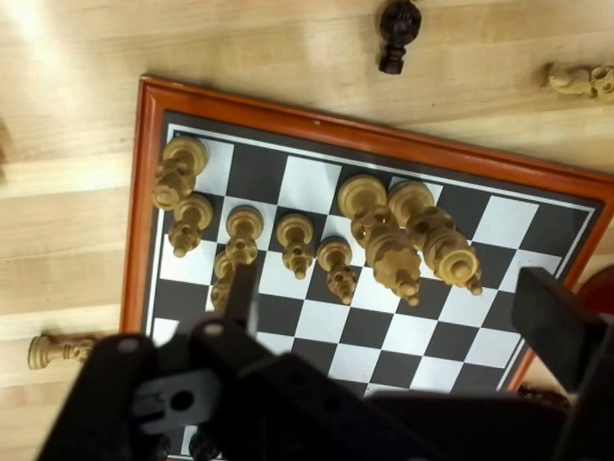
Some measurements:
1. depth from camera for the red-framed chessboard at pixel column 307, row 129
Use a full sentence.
The distance between the lens and the red-framed chessboard at pixel column 307, row 129 is 33.3 centimeters.
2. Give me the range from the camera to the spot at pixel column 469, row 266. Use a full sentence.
The estimated depth of the spot at pixel column 469, row 266 from the camera is 26.3 centimeters.
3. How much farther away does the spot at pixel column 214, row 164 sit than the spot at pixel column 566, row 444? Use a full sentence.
The spot at pixel column 214, row 164 sits deeper in the scene than the spot at pixel column 566, row 444, by 26.3 centimeters.
